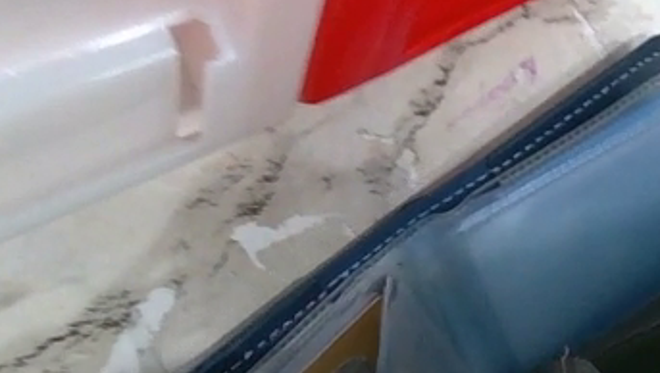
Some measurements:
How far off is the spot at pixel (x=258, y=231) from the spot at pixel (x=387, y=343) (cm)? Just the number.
3
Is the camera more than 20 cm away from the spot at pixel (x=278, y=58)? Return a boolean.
false
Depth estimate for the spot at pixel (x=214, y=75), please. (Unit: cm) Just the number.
10
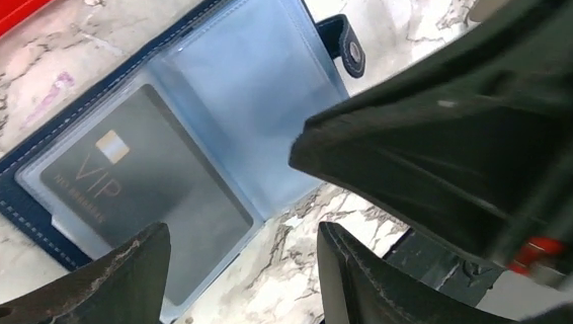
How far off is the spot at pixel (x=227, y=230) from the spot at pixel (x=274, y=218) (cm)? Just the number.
4
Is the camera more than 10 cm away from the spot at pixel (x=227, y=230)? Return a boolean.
true
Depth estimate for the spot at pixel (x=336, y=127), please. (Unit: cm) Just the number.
16
